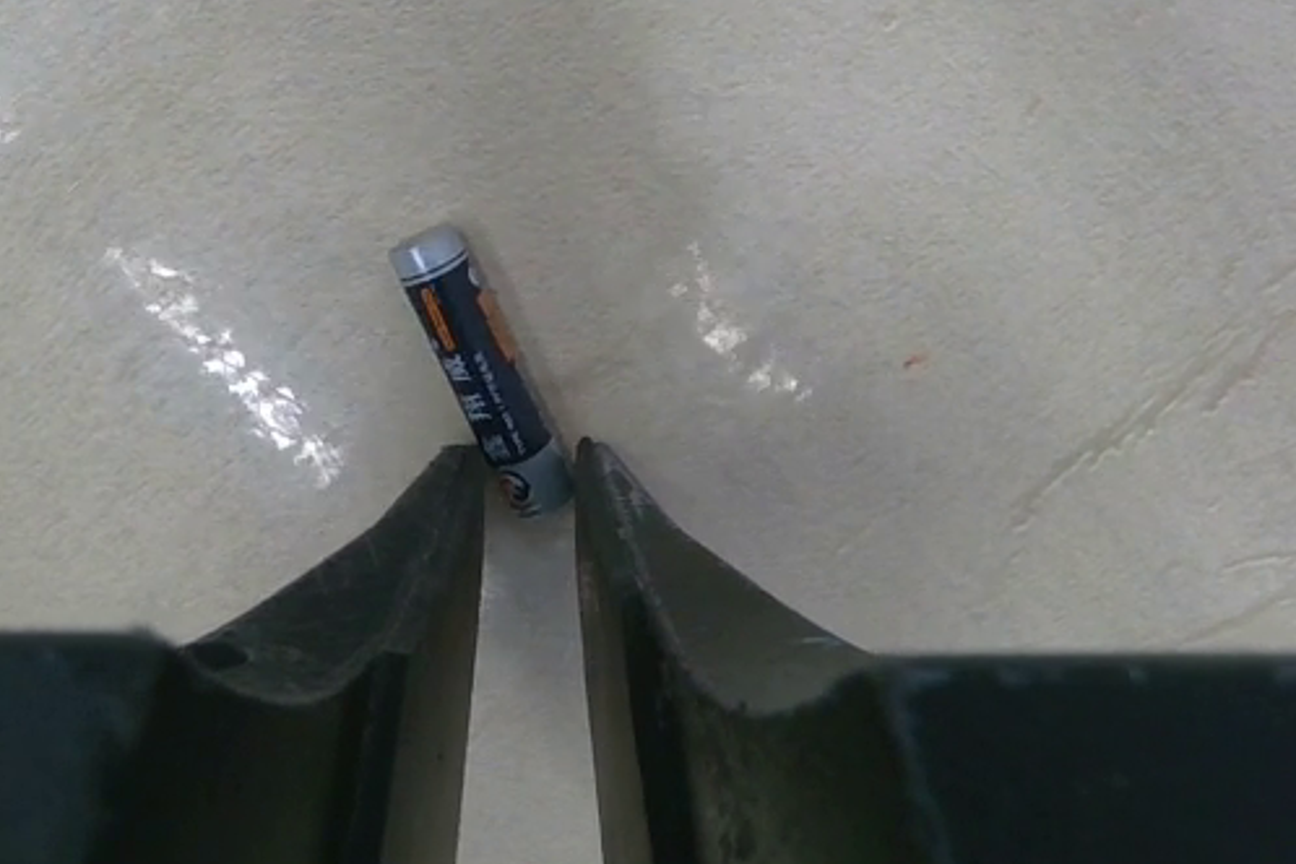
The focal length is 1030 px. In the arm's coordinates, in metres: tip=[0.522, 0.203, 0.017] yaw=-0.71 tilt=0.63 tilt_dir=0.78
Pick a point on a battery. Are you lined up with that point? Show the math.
Battery: pixel (461, 318)
Where the gripper would land, going straight down: (521, 459)
Offset right in the picture ≈ -0.009 m
Offset up in the picture ≈ 0.023 m
Picture right, in the arm's axes = (cos(yaw), sin(yaw)) = (cos(-0.71), sin(-0.71)) = (0.758, -0.652)
Picture up, in the arm's axes = (-sin(yaw), cos(yaw)) = (0.652, 0.758)
Move = offset right × picture right + offset up × picture up = -0.009 × (0.758, -0.652) + 0.023 × (0.652, 0.758) = (0.008, 0.023) m
Target = tip + move = (0.522, 0.203) + (0.008, 0.023) = (0.530, 0.226) m
Distance to move = √(0.008² + 0.023²) = 0.024 m
Lined up (within 0.02 m)? 0.024 ≥ 0.02, so no
